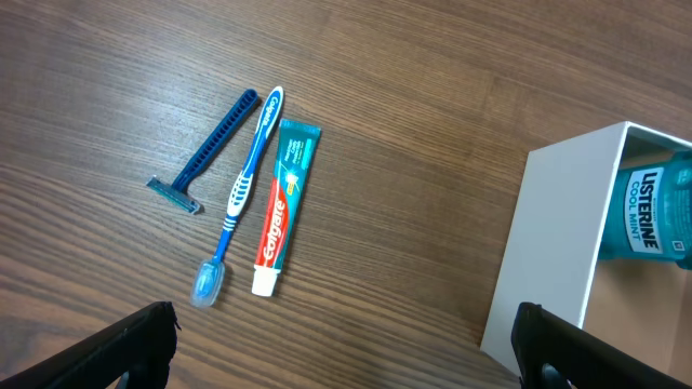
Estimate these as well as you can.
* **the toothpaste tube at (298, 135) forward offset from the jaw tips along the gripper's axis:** 21.5 cm
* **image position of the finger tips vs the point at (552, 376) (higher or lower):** Higher
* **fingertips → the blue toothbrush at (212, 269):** 20.2 cm
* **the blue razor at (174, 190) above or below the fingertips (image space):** Above
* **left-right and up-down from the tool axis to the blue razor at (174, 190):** Left: 13.3 cm, down: 4.4 cm
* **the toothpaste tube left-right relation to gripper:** Left
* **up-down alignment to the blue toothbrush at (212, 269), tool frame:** Down: 9.7 cm
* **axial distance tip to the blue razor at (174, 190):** 17.4 cm
